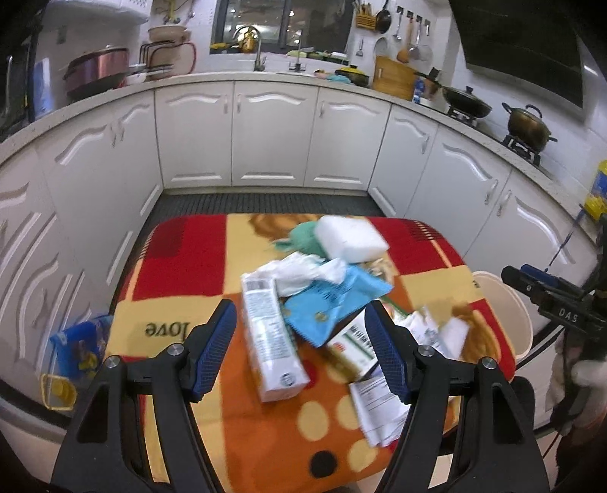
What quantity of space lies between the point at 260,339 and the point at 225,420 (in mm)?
91

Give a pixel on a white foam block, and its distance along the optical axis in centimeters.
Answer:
(351, 239), 26.3 centimeters

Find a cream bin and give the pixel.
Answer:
(505, 314)

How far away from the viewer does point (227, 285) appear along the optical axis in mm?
286

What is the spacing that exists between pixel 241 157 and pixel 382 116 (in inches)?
35.39

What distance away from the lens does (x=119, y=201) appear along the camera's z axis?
73.5 cm

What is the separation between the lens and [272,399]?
7.02 inches

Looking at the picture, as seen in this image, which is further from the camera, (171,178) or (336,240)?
(171,178)

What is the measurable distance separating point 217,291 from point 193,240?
108mm

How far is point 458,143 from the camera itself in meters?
0.739

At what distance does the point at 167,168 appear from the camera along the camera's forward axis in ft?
3.943

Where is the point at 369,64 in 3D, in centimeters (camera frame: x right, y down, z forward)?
(52.9, -140.7, 131.7)

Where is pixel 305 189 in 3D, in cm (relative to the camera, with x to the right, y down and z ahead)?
(3.8, -38.8, 150.8)

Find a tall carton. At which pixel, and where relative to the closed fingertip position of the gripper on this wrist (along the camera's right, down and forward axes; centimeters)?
[271,337], offset (-2.5, 4.3, 6.1)

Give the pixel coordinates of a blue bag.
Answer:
(80, 348)

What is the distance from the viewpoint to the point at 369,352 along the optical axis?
21.1cm

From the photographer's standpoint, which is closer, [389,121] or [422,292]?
[422,292]

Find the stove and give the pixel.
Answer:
(522, 149)

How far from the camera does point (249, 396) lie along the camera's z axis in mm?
188

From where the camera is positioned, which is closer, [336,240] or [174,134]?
[336,240]

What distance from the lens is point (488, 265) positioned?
651 millimetres

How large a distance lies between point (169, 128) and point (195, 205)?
494 mm

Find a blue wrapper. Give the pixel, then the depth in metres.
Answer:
(334, 302), 0.238 metres
